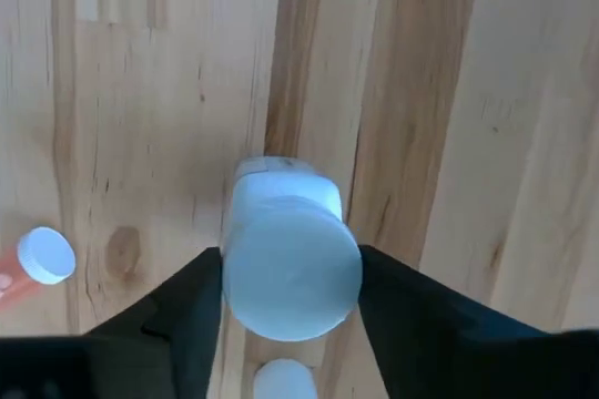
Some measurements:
The physical width of the pale round cap at (291, 256) comes out to 1.5 inches.
As the crow flies, the pale round cap at (291, 256) to the small pink bottle at (37, 264) is 4.7 inches.
Measured from the camera, the farther of the small pink bottle at (37, 264) and the pale round cap at (291, 256) is the small pink bottle.
